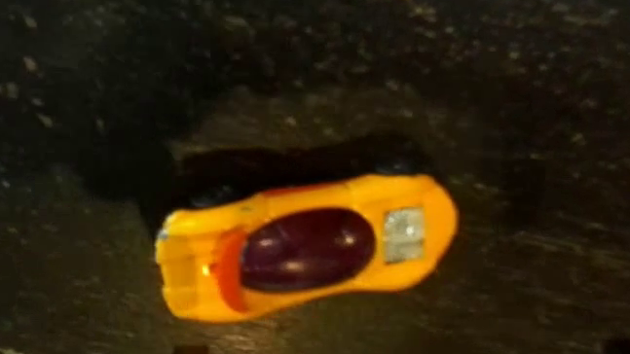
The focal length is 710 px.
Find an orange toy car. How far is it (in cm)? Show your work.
Position in the image: (310, 249)
Endpoints: (162, 273), (456, 216)
Span in the image = √((456 - 162)² + (273 - 216)²) = 299 px
Physical span ≈ 7.5 cm
Depth = focal length · physical span / span in the image = 710 · 7.5 / 299 = 17.8 cm
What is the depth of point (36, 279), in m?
0.188
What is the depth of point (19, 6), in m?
0.157
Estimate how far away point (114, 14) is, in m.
0.160
